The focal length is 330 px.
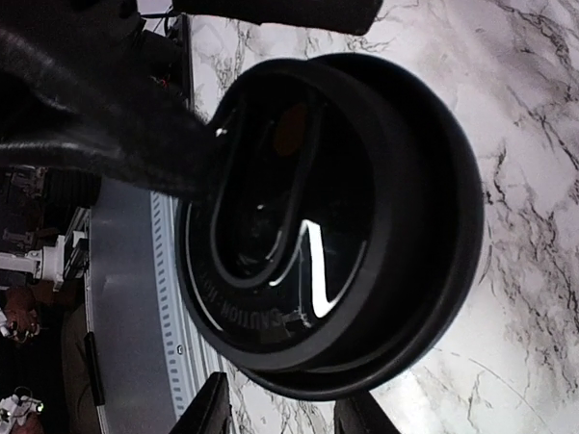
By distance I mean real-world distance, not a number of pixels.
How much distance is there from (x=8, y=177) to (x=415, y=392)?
143.77 inches

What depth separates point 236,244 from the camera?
0.271 feet

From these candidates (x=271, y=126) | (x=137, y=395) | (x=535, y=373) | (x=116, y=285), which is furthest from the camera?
(x=116, y=285)

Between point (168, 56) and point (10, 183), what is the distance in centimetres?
319.6

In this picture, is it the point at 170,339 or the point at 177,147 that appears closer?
the point at 177,147

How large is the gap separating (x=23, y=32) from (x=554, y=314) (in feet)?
0.623

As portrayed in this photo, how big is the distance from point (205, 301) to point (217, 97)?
297mm

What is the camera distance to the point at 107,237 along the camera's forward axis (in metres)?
0.559

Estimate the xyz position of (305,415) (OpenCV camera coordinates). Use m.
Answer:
(0.012, 0.135, 0.199)

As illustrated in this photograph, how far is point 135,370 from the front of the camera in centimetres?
41.2

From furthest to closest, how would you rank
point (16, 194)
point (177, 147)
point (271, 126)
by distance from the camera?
point (16, 194) → point (271, 126) → point (177, 147)

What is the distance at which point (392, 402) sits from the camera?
0.527 ft

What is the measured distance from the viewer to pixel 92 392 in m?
0.549

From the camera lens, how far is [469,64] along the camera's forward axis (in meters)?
0.155

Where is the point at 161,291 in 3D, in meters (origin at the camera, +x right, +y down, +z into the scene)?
(-0.152, 0.088, 0.368)

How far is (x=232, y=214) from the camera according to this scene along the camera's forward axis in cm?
8.4

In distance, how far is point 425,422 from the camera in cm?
14.5

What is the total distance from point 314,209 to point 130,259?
0.465 metres

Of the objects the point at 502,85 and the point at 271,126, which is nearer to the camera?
the point at 271,126

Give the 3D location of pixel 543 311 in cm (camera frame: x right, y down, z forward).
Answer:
(11.7, 4.3, 11.7)

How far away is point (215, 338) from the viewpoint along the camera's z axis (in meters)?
0.078

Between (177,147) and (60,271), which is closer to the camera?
(177,147)

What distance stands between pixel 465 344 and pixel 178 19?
0.578 m
